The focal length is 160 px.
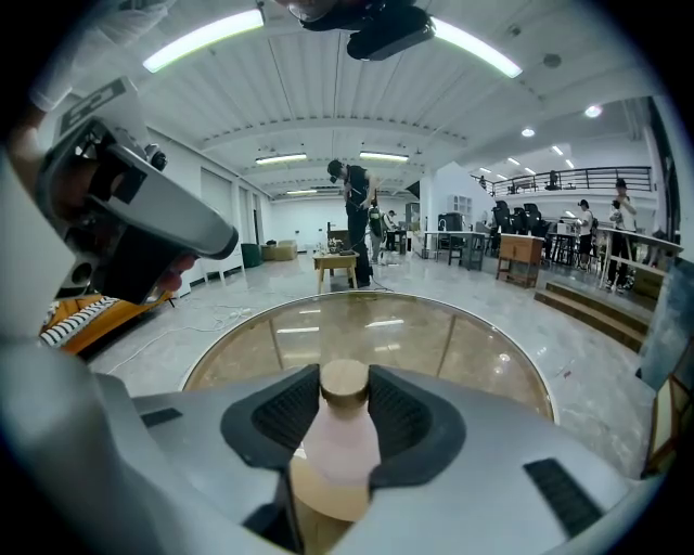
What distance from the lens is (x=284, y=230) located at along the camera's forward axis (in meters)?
4.99

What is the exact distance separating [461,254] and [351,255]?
3065mm

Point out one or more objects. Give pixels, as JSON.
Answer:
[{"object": "container", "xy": [338, 434]}, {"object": "cork-like lid", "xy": [345, 382]}]

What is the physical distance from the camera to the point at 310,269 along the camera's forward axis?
10.915ft

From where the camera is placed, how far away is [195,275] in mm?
2399

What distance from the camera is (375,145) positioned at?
309.6cm

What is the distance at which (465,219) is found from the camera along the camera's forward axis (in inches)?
162.20

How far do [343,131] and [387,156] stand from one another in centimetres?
112.2

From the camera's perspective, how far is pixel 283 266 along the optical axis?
13.041 ft

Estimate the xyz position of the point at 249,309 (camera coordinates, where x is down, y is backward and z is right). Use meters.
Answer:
(0.269, -1.472, -0.957)

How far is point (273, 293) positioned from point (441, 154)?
4761 mm

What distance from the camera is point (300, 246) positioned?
505.8 centimetres

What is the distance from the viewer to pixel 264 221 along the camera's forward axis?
15.758 feet

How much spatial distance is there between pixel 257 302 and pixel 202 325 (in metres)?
0.60

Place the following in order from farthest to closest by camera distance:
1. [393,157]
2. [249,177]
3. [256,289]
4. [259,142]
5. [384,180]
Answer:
[384,180] → [249,177] → [393,157] → [259,142] → [256,289]

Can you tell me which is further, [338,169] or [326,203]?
[326,203]

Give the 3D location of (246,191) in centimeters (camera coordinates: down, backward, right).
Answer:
(-292.2, -437.1, -320.1)

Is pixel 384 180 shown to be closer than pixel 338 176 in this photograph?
No
